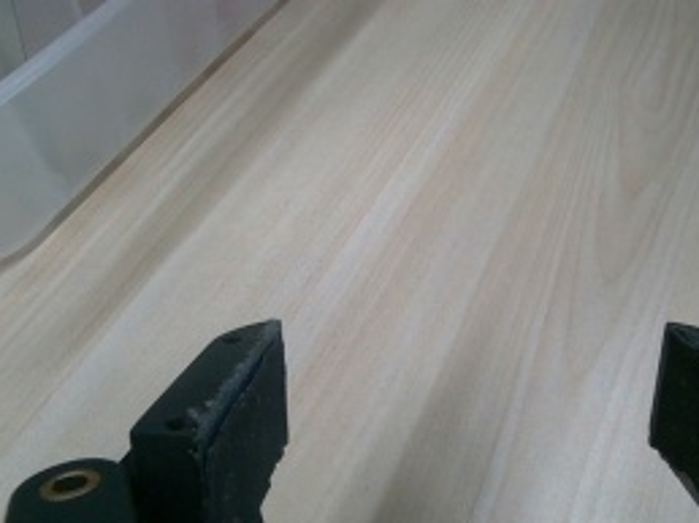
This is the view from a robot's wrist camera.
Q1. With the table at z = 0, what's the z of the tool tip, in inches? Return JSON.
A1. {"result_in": 1.9}

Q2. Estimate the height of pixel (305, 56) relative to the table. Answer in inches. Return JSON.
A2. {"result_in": 0.0}

